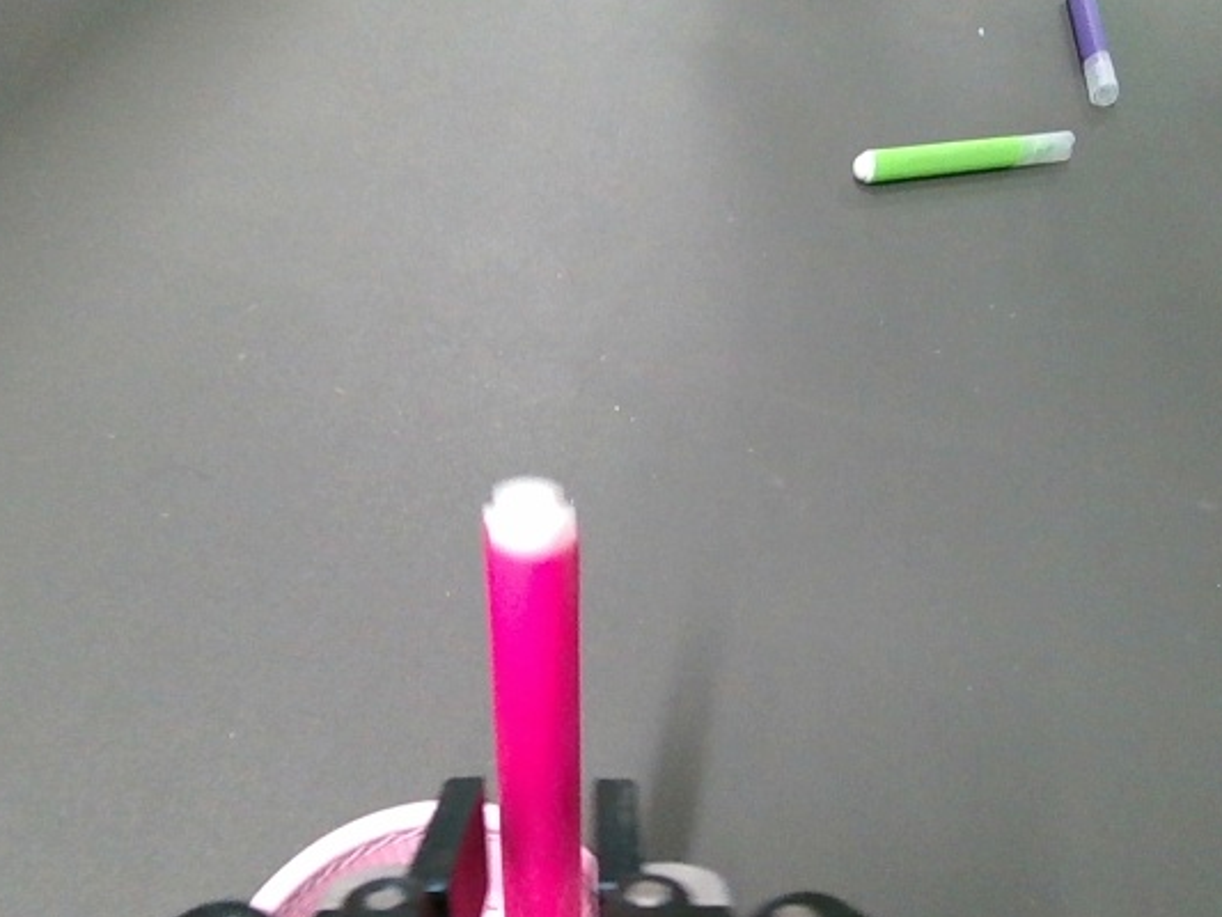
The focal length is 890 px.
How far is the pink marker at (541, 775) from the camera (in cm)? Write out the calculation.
Real span ≈ 1.3 cm
Edges: (499, 776), (579, 775)
Span in pixels = √((579 - 499)² + (776 - 775)²) = 80 px
Distance = focal length × real span / span in pixels = 890 × 1.3 / 80 = 14.5 cm
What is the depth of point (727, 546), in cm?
33.7
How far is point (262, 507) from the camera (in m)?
0.33
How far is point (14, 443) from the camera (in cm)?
33.3
